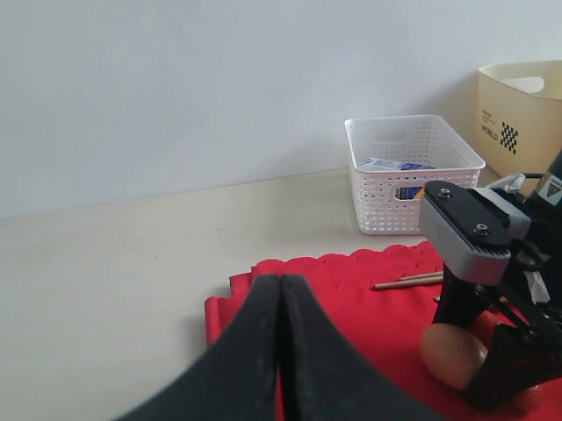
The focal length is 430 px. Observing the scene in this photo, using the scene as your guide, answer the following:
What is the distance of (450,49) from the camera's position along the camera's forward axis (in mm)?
729

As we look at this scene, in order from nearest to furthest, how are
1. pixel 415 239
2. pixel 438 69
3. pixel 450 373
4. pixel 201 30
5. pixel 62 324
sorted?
pixel 450 373
pixel 62 324
pixel 415 239
pixel 201 30
pixel 438 69

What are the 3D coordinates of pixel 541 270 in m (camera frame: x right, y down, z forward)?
(0.150, 0.046, 0.251)

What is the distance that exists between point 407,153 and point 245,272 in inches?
14.93

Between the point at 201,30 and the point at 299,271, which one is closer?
the point at 299,271

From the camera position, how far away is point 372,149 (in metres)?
0.74

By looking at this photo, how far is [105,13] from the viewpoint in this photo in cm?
57.9

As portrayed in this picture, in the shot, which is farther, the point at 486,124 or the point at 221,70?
the point at 486,124

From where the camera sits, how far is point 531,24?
747mm

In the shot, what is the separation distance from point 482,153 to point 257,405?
2.647ft

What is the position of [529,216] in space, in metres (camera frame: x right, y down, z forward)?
(0.152, 0.015, 0.264)

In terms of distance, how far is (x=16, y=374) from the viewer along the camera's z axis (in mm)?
387

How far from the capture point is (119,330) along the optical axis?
0.43 metres

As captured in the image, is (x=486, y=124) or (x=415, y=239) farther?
(x=486, y=124)

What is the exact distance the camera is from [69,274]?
0.52m

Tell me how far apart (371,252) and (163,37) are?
0.41 meters

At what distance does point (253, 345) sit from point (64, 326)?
433mm

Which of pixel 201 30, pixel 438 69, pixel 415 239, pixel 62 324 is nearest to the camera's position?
pixel 62 324

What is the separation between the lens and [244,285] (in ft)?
1.50

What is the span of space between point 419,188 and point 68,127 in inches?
19.39

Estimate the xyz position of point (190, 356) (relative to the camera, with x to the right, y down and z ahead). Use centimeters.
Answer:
(-8.0, 14.9, 39.2)

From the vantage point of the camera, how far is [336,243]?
54.8 centimetres

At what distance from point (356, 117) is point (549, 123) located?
27.9 centimetres
